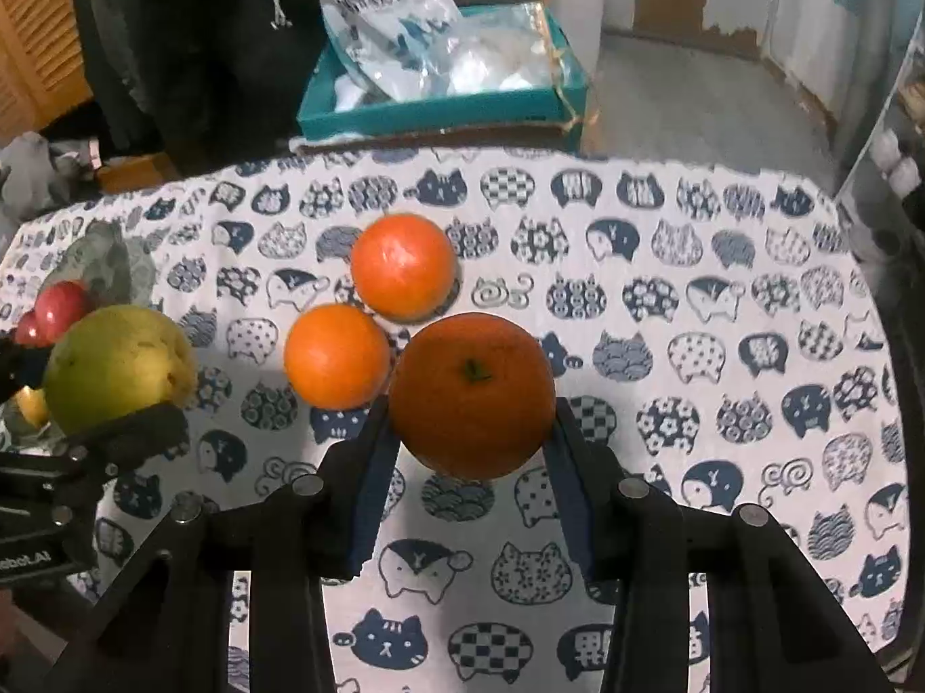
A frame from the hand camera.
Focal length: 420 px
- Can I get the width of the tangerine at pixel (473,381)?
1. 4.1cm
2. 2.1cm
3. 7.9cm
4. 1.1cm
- 1.
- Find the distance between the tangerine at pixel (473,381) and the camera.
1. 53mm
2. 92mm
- 2.
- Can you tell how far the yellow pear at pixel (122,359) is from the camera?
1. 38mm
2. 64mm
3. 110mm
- 3.
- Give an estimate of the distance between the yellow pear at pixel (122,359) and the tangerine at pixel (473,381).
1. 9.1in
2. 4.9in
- 2.
